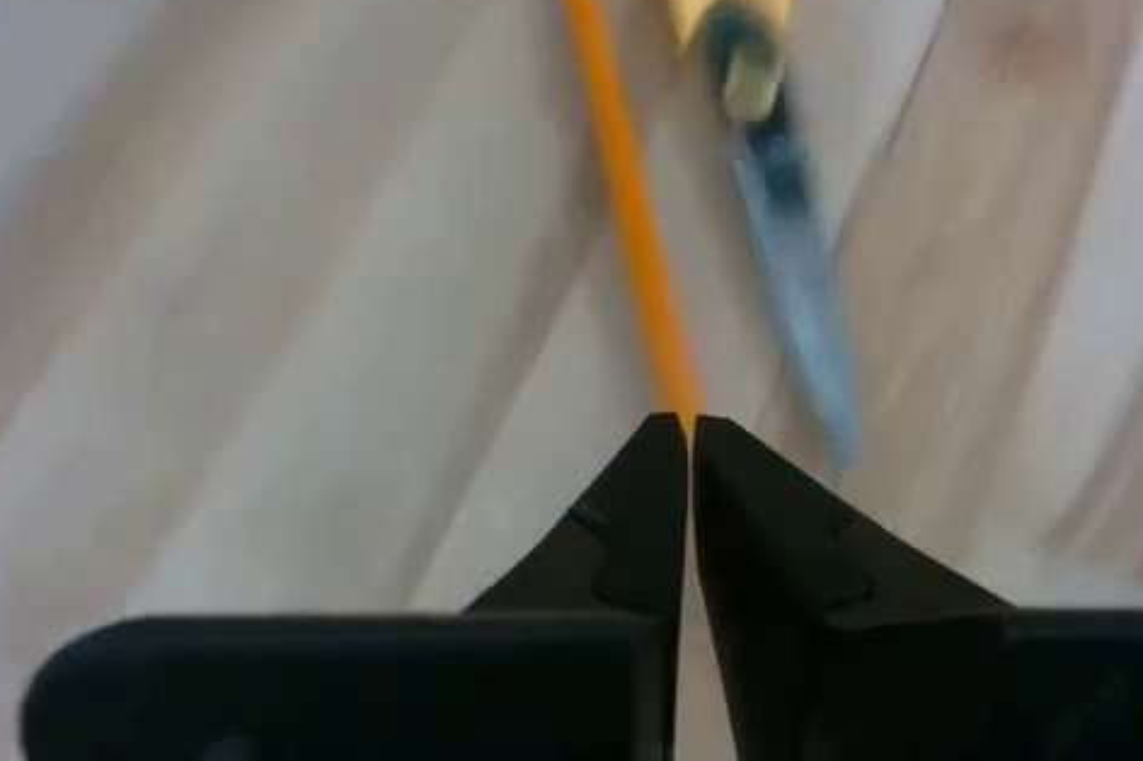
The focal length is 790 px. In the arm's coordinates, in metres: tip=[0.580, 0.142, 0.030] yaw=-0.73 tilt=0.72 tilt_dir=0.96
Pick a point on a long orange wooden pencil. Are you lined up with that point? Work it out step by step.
Long orange wooden pencil: at (674, 374)
Spot straight below the gripper: (704, 491)
Gap right in the image ≈ -0.005 m
Gap up in the image ≈ 0.020 m
Image right, in the arm's axes = (cos(yaw), sin(yaw)) = (cos(-0.73), sin(-0.73)) = (0.745, -0.667)
Image up, in the arm's axes = (-sin(yaw), cos(yaw)) = (0.667, 0.745)
Move = gap right × image right + gap up × image up = -0.005 × (0.745, -0.667) + 0.020 × (0.667, 0.745) = (0.010, 0.018) m
Goal = tip + move = (0.580, 0.142) + (0.010, 0.018) = (0.590, 0.160) m
Length of the move = √(0.010² + 0.018²) = 0.021 m
Lined up (within 0.02 m)? 0.021 ≥ 0.02, so no
